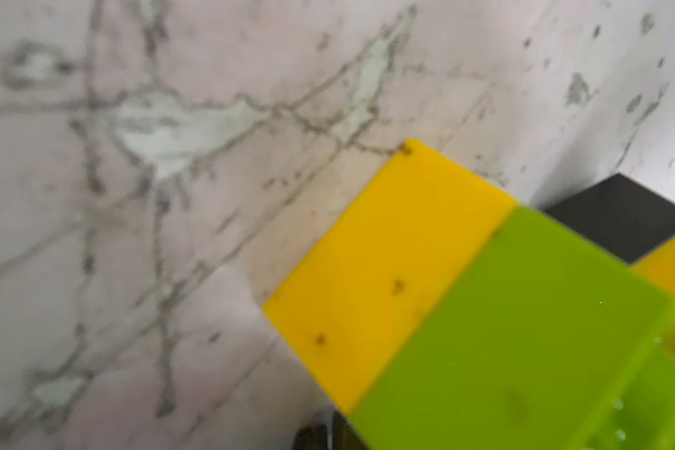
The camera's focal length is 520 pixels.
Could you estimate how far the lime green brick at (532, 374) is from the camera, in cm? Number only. 5.4
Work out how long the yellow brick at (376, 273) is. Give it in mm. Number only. 31
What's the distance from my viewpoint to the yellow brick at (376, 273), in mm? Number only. 67
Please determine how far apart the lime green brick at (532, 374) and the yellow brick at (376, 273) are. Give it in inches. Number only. 0.8
